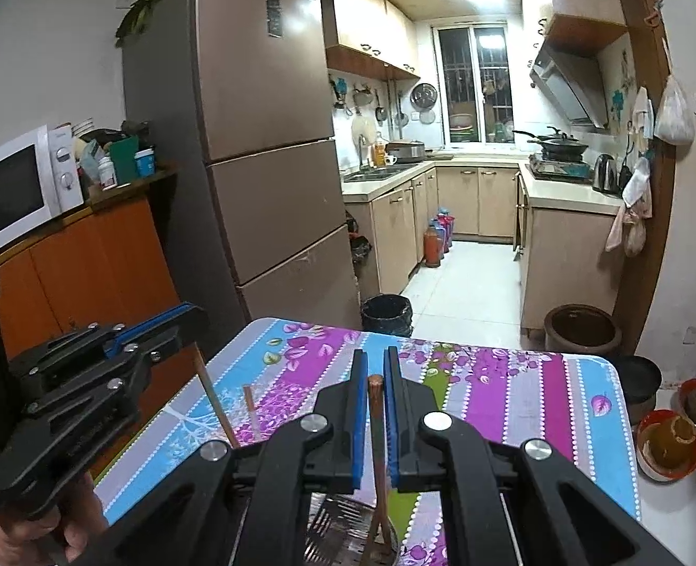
Q1. Quick one: how much further out is the brown pot at column 582, row 329 than the tall fridge at column 264, row 156 (meters)? Reply in plain English.
A1. The brown pot at column 582, row 329 sits 0.378 meters further back.

Q2. Quick one: how much further out is the surface at column 566, row 346 than the surface at column 269, row 212 (meters)? Reply in plain English.
A2. The surface at column 566, row 346 sits 0.146 meters further back.

Q3. Quick one: how much further out is the surface at column 357, row 309 than the flowered tablecloth at column 506, row 398 (meters)? Reply in plain English.
A3. The surface at column 357, row 309 sits 1.029 meters further back.

Q4. Quick one: how much further out is the surface at column 530, row 172 than the surface at column 578, row 289 (meters)? Reply in plain English.
A4. The surface at column 530, row 172 sits 0.505 meters further back.

Q5. Quick one: how much further out is the surface at column 373, row 150 than the surface at column 142, row 205 (meters)? Reply in plain English.
A5. The surface at column 373, row 150 sits 1.888 meters further back.

Q6. Could you work out the distance between the flowered tablecloth at column 506, row 398 and the surface at column 566, row 346 (meters)? Reply in plain English.
A6. It's about 0.910 meters.

